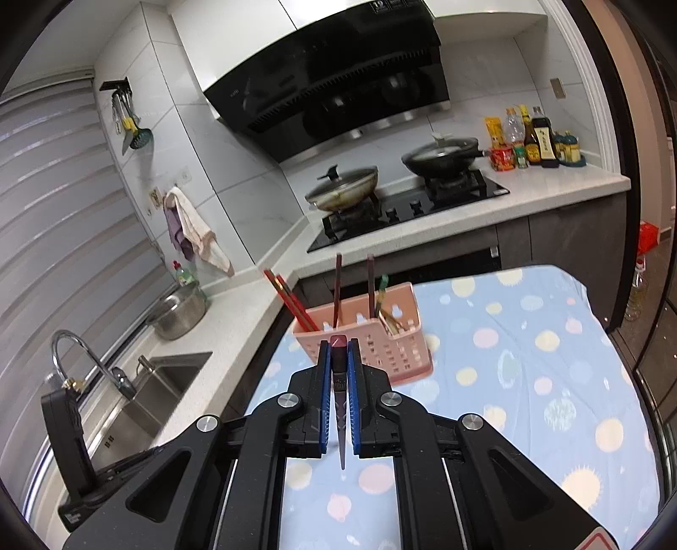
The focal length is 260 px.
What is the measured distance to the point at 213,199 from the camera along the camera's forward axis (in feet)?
2.653

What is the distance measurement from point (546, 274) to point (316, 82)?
37.41 inches

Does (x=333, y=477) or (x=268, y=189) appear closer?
(x=333, y=477)

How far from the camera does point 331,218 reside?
3.502 feet

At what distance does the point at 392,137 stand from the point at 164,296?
1.276 m

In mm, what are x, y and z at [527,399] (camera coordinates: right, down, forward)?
(257, 158, 268)

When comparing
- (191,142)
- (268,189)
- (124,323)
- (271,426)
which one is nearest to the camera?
(271,426)

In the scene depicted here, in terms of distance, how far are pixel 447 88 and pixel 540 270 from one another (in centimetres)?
100.1

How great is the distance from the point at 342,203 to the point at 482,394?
805mm

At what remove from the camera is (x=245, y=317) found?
0.719 m

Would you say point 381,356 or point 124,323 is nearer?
point 381,356

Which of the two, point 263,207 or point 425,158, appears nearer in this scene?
point 425,158

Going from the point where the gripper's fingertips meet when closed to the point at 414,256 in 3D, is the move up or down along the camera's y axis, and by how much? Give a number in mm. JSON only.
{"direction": "up", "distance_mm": 124}

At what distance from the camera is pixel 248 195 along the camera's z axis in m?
0.972

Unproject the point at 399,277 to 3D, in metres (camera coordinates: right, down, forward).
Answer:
(0.193, -0.022, 0.840)

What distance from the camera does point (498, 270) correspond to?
2.470 ft

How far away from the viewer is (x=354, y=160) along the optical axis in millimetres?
1196

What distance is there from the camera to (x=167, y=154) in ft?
2.403

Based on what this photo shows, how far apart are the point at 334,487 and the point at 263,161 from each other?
1258mm

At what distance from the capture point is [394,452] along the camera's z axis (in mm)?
62

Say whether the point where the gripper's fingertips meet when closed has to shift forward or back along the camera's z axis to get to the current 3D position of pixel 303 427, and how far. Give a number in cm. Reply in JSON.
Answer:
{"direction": "back", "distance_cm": 6.1}

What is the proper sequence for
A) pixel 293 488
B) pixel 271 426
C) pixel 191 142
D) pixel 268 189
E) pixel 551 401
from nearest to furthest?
1. pixel 271 426
2. pixel 551 401
3. pixel 293 488
4. pixel 191 142
5. pixel 268 189

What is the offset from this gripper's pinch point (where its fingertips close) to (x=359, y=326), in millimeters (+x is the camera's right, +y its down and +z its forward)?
(24, 19, 215)

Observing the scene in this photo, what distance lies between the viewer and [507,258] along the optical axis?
2.370 ft

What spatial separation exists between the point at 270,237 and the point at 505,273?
87.6 cm

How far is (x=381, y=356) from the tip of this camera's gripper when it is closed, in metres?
0.261

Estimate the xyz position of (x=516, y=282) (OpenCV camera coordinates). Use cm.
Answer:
(36.4, -0.4, 45.4)
